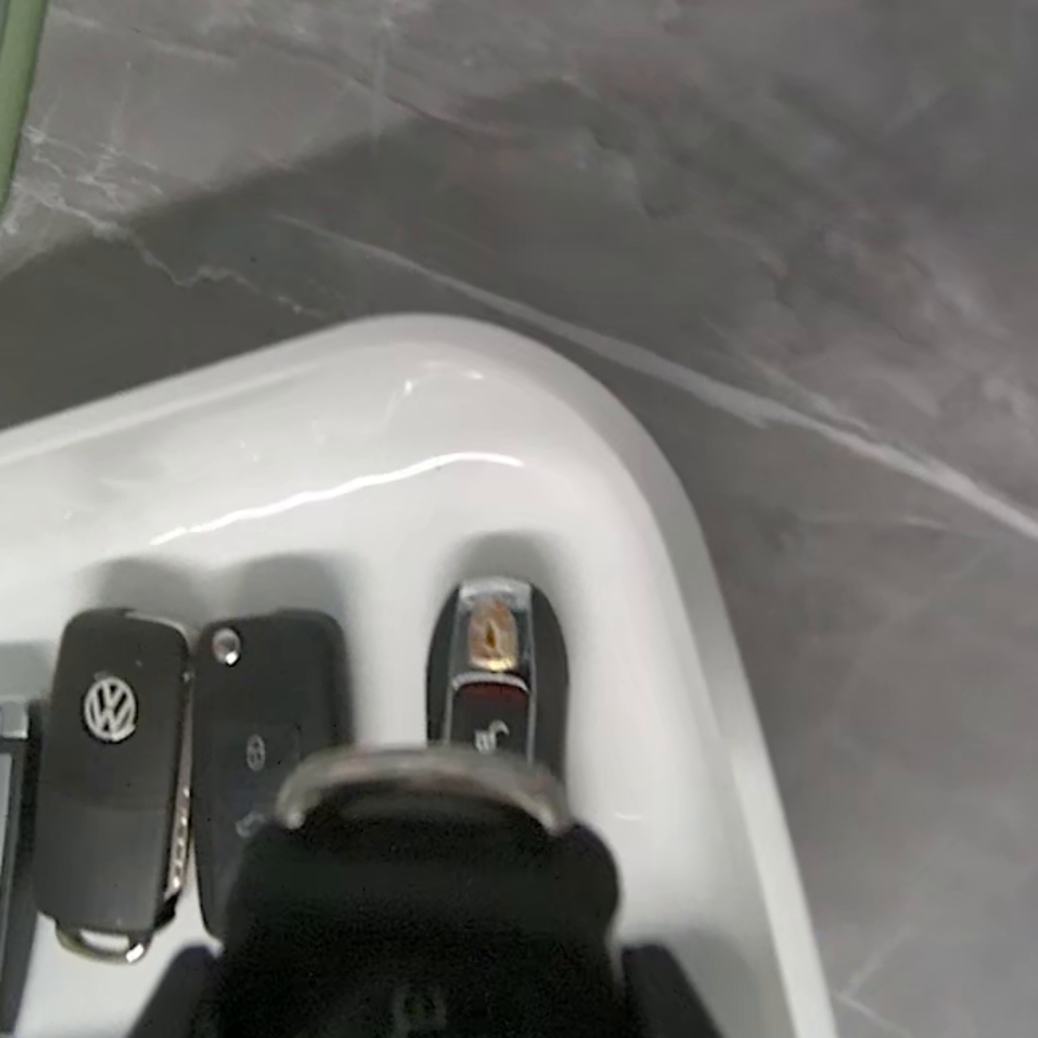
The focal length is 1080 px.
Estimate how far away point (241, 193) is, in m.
0.261
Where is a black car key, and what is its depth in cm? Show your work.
Position in the image: (113, 760)
Endpoints: (38, 781), (186, 789)
Apparent size = √((186 − 38)² + (789 − 781)²) = 148 px
Actual size ≈ 3.3 cm
Depth = focal length × actual size ÷ apparent size = 1080 × 3.3 ÷ 148 = 24.1 cm
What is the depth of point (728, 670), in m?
0.161
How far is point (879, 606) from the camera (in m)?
0.215
